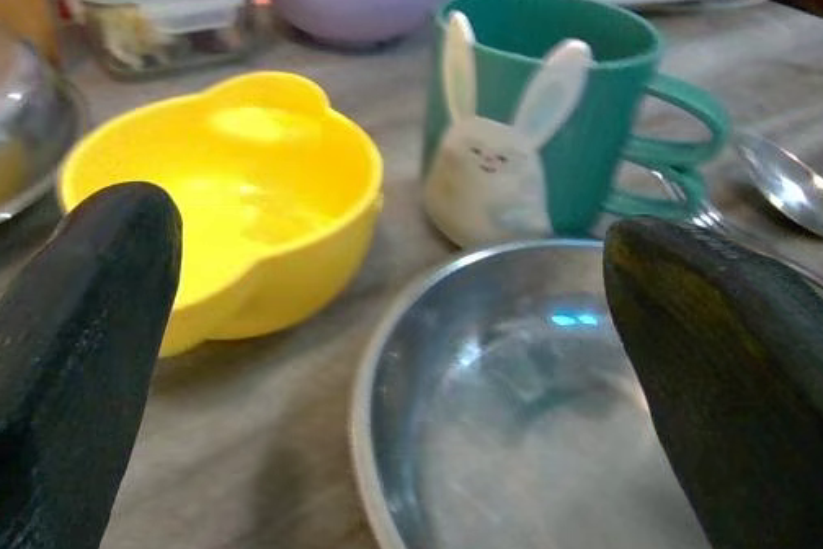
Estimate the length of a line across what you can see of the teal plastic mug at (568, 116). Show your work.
True size ≈ 10.0 cm
Edges: (427, 116), (725, 116)
Size in the image = 725 - 427 = 298 px
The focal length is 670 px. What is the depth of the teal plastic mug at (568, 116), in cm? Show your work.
Distance = focal length * true size / size in the image = 670 * 10.0 / 298 = 22.5 cm
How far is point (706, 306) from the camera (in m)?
0.07
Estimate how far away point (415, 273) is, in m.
0.26
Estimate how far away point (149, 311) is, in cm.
8.5
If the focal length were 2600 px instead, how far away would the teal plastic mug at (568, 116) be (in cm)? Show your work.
Distance = focal length * true size / size in the image = 2600 * 10.0 / 298 = 87.2 cm
